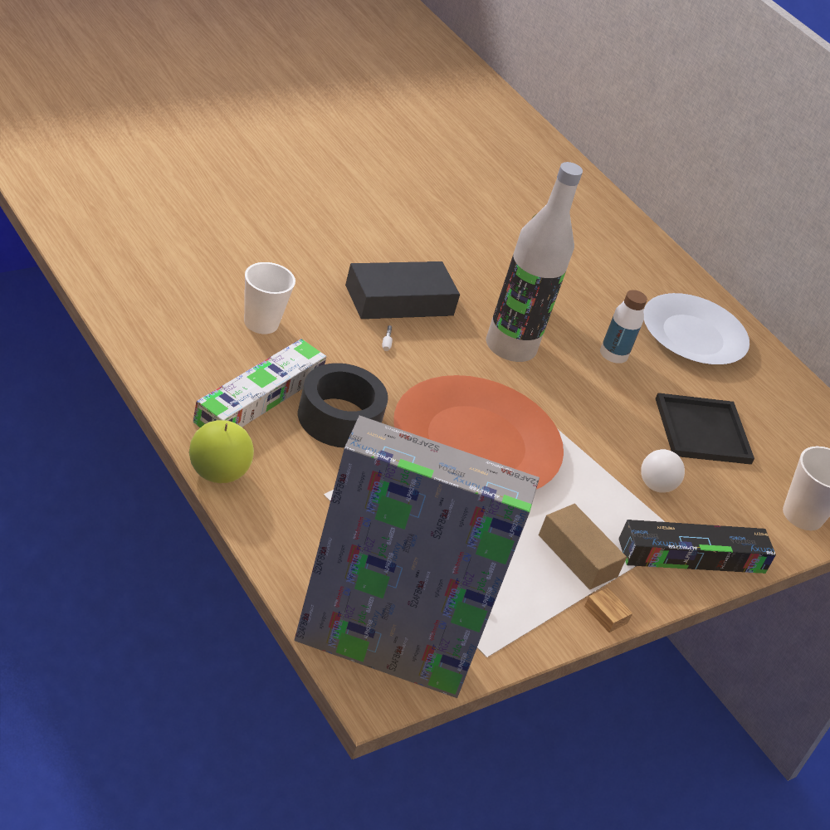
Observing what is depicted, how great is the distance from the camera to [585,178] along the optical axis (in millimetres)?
2516

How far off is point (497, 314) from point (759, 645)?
80.0 cm

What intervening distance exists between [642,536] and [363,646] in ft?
1.355

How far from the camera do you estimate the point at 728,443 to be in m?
2.061

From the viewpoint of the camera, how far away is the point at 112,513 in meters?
2.592

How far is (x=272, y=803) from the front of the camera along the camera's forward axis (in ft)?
7.324

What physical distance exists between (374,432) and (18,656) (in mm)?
1098

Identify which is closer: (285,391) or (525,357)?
(285,391)

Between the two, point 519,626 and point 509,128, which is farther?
point 509,128

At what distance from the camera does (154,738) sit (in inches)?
89.40

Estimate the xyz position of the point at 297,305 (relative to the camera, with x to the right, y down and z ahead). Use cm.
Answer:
(-16.5, -15.5, 208.3)

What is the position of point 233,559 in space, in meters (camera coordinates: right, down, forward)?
(-0.210, 0.168, 1.717)

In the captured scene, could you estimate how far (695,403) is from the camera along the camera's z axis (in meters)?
2.109

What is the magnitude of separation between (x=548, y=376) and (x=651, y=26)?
0.659 m

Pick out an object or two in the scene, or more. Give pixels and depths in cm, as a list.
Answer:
- box (696,546): 183.8 cm

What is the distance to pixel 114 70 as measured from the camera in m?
2.439

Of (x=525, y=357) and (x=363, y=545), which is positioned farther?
(x=525, y=357)

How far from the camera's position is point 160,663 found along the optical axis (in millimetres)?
2377
